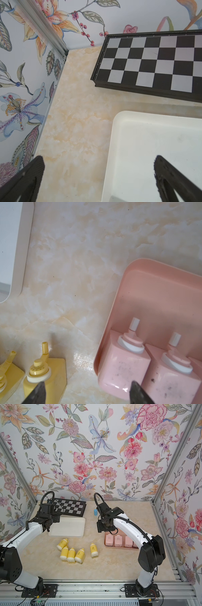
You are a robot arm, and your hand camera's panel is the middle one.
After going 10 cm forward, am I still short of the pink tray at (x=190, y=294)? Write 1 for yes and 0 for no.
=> 1
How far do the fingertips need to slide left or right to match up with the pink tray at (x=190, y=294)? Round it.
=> 17 cm to the right
